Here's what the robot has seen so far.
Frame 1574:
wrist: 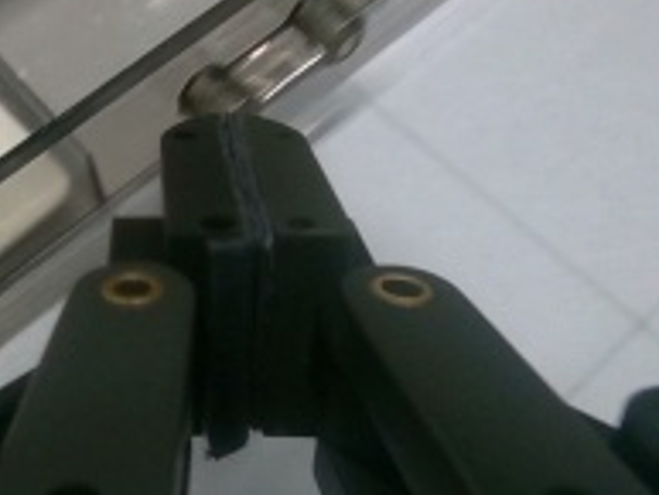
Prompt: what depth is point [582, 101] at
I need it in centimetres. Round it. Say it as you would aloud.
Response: fifteen centimetres

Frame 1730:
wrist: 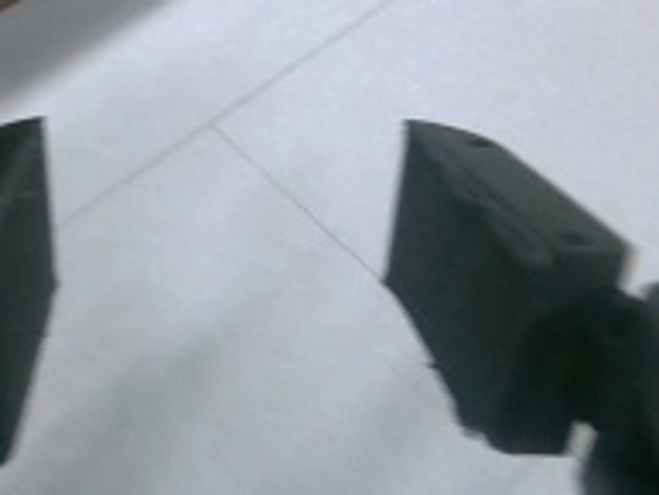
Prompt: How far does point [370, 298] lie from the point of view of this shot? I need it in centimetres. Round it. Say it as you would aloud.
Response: fourteen centimetres

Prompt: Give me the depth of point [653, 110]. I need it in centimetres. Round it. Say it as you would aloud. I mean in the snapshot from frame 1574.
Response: fifteen centimetres

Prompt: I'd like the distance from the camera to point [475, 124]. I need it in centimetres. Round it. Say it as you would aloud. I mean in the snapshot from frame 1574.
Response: fourteen centimetres

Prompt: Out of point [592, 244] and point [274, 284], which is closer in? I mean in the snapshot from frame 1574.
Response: point [274, 284]

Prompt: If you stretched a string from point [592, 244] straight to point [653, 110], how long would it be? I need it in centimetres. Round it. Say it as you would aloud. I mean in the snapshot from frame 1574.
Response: three centimetres

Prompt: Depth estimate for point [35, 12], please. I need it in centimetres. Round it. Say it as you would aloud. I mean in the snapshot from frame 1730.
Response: seventeen centimetres

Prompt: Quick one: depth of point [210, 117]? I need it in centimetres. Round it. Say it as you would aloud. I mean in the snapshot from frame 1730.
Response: sixteen centimetres

